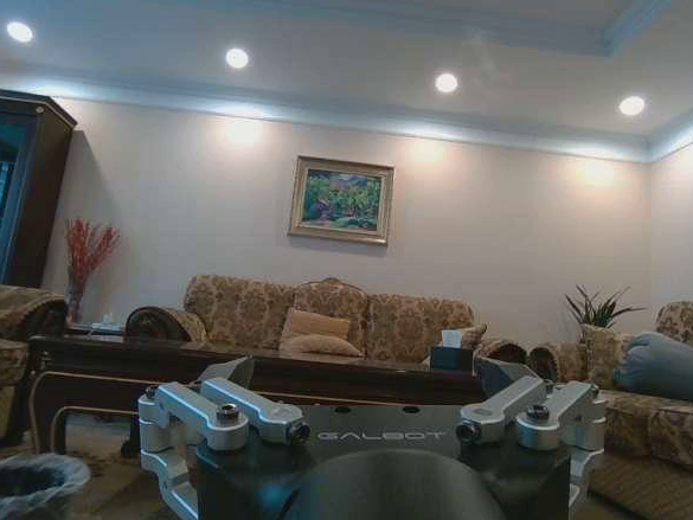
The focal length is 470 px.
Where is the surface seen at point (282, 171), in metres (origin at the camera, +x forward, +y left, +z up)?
(3.790, 0.518, 0.719)

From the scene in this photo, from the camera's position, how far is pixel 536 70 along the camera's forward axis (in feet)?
10.62

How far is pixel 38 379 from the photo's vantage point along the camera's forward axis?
1.35 m

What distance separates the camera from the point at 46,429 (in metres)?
1.33

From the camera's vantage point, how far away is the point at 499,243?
3.81 metres

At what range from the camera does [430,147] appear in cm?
391.7

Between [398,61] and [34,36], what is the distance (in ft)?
8.72

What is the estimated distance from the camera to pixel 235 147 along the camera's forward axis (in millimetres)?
3796

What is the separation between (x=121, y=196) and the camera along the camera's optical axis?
365.6cm

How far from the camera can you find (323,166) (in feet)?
12.45

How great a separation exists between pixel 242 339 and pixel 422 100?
235.7 centimetres

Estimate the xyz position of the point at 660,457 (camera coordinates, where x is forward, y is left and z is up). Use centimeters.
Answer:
(160.5, -108.9, -68.7)

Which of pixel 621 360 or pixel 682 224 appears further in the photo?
pixel 682 224

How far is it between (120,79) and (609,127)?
4.11 metres

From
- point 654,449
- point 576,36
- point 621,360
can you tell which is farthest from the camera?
point 576,36

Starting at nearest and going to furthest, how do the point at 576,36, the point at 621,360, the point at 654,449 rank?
the point at 654,449 < the point at 621,360 < the point at 576,36

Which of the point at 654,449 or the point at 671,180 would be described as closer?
the point at 654,449

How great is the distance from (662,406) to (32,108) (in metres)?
4.07

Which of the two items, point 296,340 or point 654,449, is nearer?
point 654,449

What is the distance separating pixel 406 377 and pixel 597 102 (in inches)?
125.20

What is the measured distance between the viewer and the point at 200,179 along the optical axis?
372.8cm

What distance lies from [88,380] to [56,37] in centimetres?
312.7

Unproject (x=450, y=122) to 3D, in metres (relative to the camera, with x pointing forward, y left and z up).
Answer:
(3.946, -0.884, 1.162)
